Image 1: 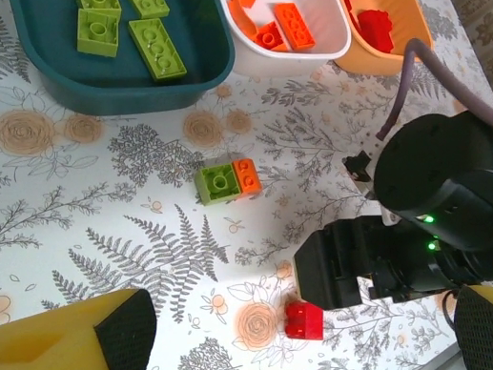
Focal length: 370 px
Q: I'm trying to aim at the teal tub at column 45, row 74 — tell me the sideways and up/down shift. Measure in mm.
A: 177 to the left / 20 up
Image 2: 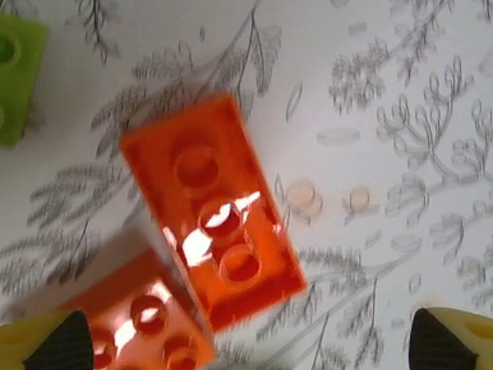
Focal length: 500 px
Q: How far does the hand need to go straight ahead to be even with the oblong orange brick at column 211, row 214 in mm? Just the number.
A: 45
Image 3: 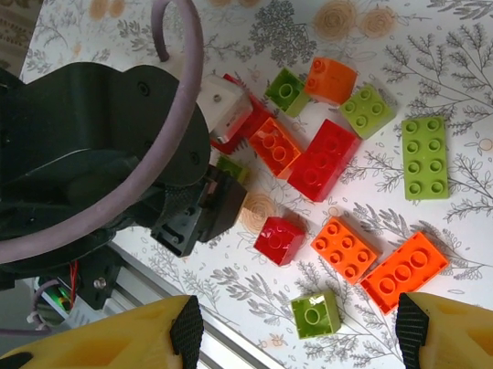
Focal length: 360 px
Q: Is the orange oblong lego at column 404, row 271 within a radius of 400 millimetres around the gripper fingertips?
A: yes
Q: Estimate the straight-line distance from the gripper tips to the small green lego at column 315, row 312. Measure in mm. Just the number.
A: 211
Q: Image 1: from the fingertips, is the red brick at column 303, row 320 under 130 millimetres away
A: no
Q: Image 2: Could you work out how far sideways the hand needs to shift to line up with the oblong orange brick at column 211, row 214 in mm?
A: 10 to the left
